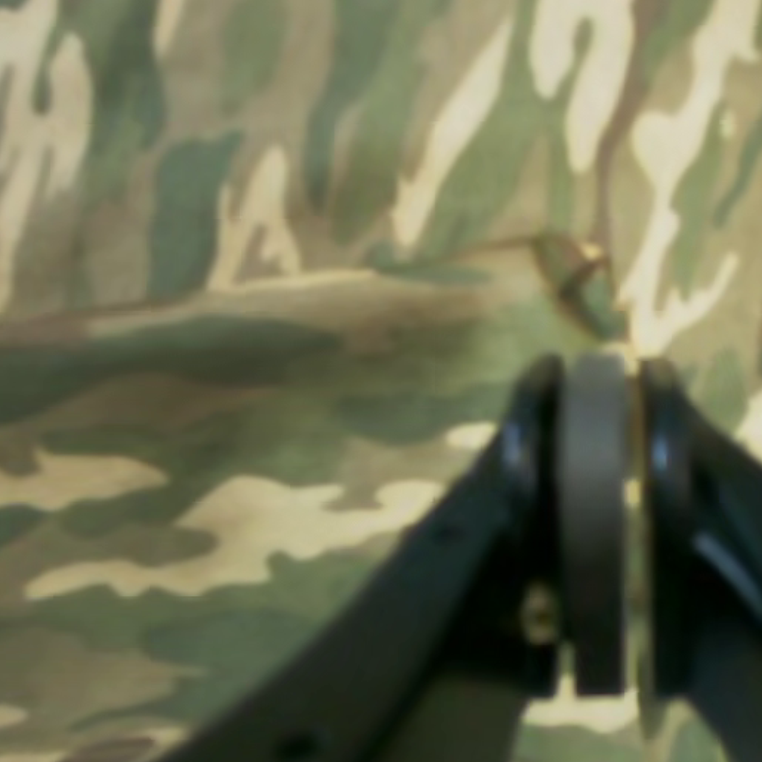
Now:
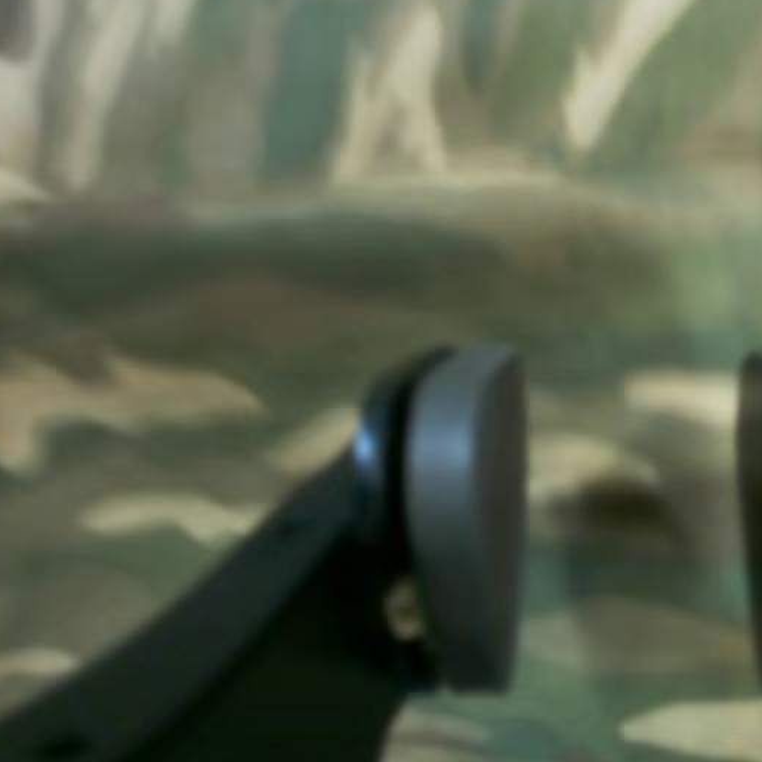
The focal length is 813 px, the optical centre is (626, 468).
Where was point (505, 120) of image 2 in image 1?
[345, 231]
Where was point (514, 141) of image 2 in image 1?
[354, 246]
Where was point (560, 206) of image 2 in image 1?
[390, 297]
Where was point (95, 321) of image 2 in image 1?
[20, 422]
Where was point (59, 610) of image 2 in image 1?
[10, 666]
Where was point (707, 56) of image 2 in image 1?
[495, 170]
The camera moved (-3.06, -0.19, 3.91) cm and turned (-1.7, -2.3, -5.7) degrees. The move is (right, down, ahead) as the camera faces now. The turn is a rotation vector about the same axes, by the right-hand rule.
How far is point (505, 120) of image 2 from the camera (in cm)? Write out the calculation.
Same point in image 1: (345, 231)
Lens distortion: small
Corrected for the turn = (345, 231) rotated by (1.7, 2.3, 5.7) degrees = (404, 183)
Shift in x = 404 − 505 = -101 px
Pixels from centre = 404 − 626 = -222 px
Depth = (focal length × move right − pixels from centre × move ahead) ÷ shift = (813 × (-3.06) − (-222) × 3.91) ÷ (-101) = (-2487.78 − (-868.02)) ÷ (-101) = -1619.76 ÷ (-101) = 16.0 cm
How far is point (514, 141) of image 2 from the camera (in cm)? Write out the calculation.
Same point in image 1: (354, 246)
Lens distortion: small
Corrected for the turn = (354, 246) rotated by (1.7, 2.3, 5.7) degrees = (412, 198)
Shift in x = 412 − 514 = -102 px
Pixels from centre = 412 − 626 = -214 px
Depth = (focal length × move right − pixels from centre × move ahead) ÷ shift = (813 × (-3.06) − (-214) × 3.91) ÷ (-102) = (-2487.78 − (-836.74)) ÷ (-102) = -1651.04 ÷ (-102) = 16.2 cm
